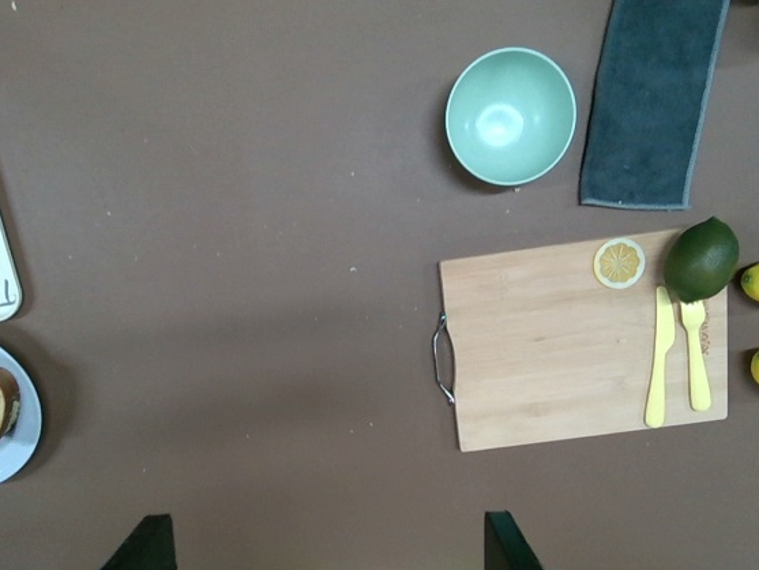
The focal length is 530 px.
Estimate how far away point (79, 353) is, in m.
0.649
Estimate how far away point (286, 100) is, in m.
0.586
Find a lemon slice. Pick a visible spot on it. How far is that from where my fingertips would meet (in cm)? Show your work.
Where the fingertips would meet: pixel (330, 521), depth ~ 16.4 cm
Lemon slice: pixel (617, 265), depth ~ 60.6 cm
Ahead = object depth - fingertip depth = 60.6 - 16.4 = 44.2 cm
Right of the fingertips ~ 30.2 cm
Down from the fingertips ~ -13.4 cm
Straight-line distance = sqrt(ahead**2 + right**2 + down**2) = sqrt(44.2**2 + 30.2**2 + (-13.4)**2) = 55.2 cm
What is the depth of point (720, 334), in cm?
62.2
